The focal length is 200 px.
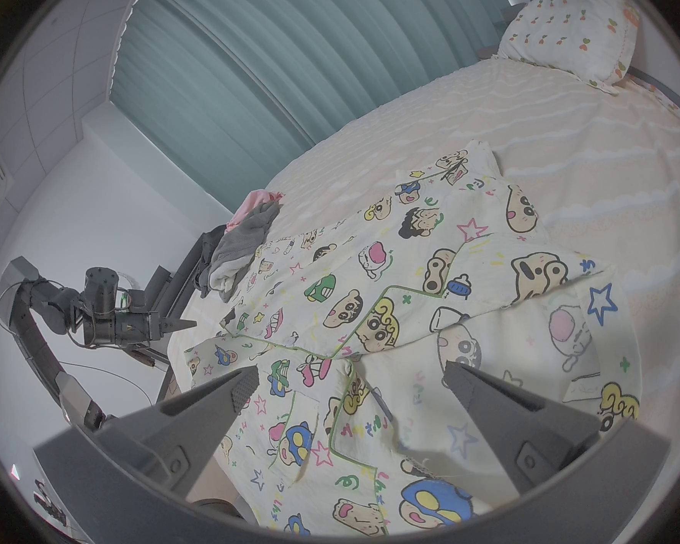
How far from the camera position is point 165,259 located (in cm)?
193.4

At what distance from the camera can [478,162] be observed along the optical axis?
17.3 centimetres

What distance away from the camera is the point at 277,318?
292mm

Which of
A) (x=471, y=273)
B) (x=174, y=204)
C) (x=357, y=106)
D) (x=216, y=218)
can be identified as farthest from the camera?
(x=216, y=218)

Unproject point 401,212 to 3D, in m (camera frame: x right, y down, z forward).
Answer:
(0.079, -0.076, 0.240)

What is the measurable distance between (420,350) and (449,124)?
42.7cm

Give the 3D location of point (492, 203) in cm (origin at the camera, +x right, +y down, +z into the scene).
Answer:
(14.0, -6.3, 14.7)

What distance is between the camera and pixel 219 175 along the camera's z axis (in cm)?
193.3

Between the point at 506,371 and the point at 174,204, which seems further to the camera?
the point at 174,204

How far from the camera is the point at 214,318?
0.51 m

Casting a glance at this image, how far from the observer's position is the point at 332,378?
17.2 centimetres

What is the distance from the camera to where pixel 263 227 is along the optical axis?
2.061ft

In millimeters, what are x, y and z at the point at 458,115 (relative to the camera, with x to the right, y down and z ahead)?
(251, -336, 310)

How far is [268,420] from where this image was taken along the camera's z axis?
193mm

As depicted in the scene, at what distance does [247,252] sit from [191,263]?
2.17 m

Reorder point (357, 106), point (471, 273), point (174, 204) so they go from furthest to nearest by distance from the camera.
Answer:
point (174, 204) → point (357, 106) → point (471, 273)

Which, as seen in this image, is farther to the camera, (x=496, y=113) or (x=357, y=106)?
(x=357, y=106)

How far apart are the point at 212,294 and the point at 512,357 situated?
0.81 meters

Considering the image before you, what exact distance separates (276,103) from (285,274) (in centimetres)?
157.9

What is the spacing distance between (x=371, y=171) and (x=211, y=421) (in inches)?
17.11

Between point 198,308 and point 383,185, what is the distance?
0.81 m

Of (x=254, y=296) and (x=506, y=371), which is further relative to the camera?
(x=254, y=296)

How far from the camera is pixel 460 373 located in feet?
0.24
